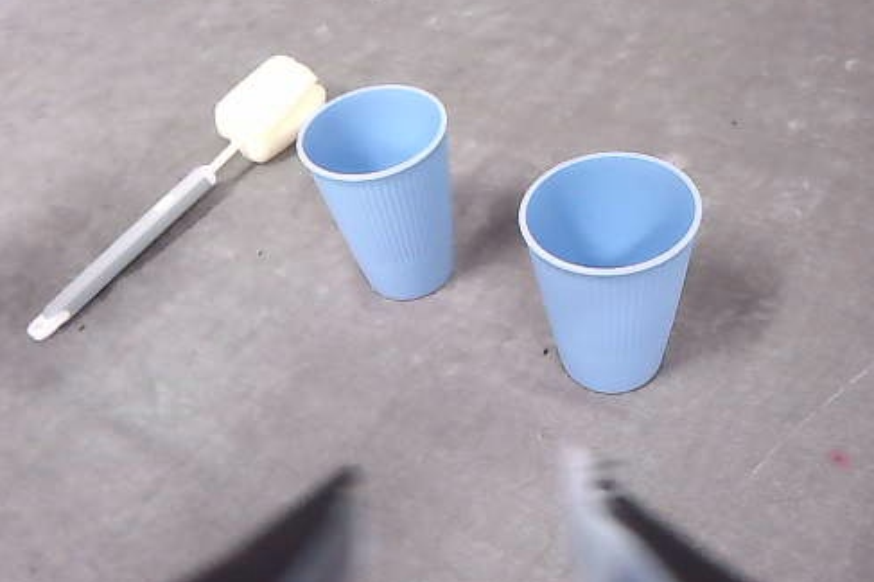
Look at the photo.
1. gripper-frame offset to the blue ribbed cup near (375, 146)? Report lengths in cm. Digits only. Use signs: + is right and up and forward.
(-5.6, 0.1, 37.0)
